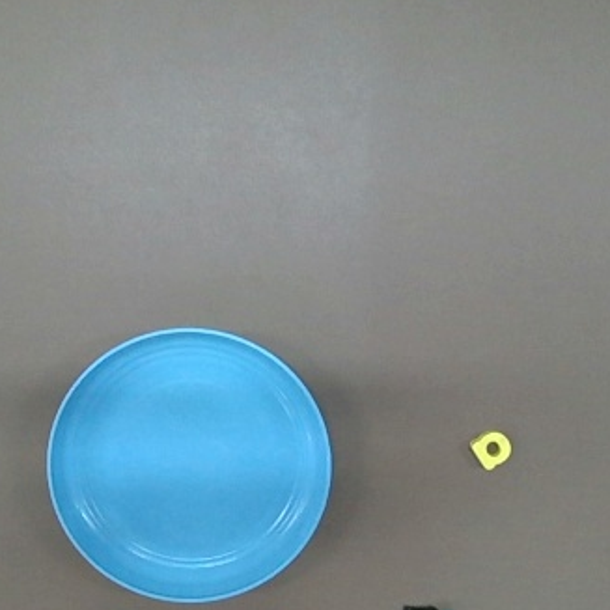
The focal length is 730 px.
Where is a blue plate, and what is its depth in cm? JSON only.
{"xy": [189, 461], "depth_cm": 52.6}
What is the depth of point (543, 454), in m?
0.531
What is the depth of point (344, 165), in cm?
50.3
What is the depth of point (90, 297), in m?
0.515
